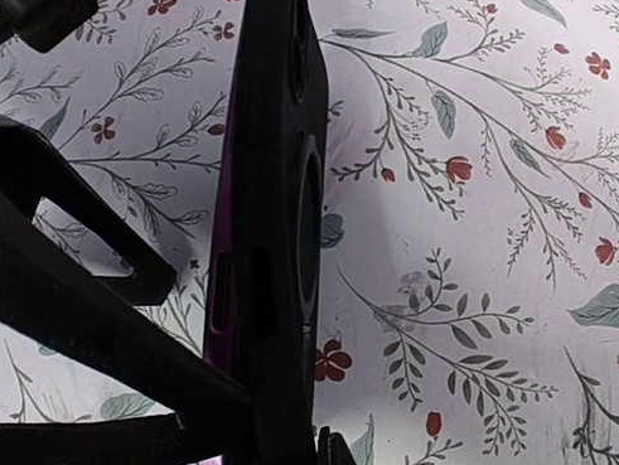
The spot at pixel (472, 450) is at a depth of 14.5 cm.
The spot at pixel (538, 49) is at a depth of 18.3 cm.
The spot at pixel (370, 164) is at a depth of 17.3 cm.
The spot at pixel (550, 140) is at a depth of 17.2 cm.
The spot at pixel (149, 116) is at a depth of 18.4 cm.
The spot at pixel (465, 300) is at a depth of 15.8 cm.
